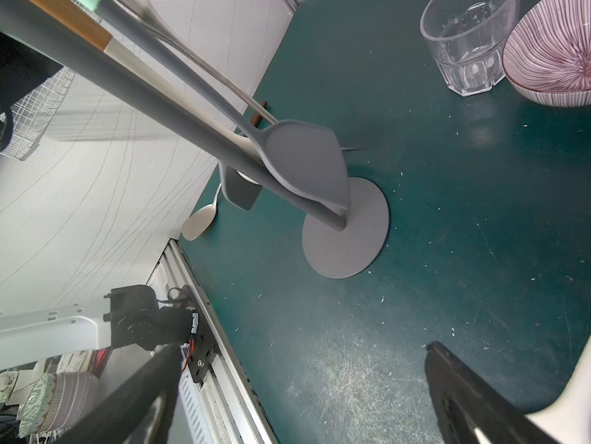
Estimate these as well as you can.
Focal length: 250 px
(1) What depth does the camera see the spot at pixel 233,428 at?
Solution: The depth at the spot at pixel 233,428 is 36.5cm.
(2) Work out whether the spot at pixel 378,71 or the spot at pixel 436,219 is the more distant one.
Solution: Depth comparison of the spot at pixel 378,71 and the spot at pixel 436,219: the farther is the spot at pixel 378,71.
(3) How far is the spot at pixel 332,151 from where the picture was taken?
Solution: From the lens, the spot at pixel 332,151 is about 26.4cm away.
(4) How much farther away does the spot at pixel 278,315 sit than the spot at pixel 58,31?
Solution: The extra depth of the spot at pixel 278,315 over the spot at pixel 58,31 is 24.1cm.
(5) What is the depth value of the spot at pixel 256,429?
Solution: The spot at pixel 256,429 has a depth from the camera of 34.3cm.
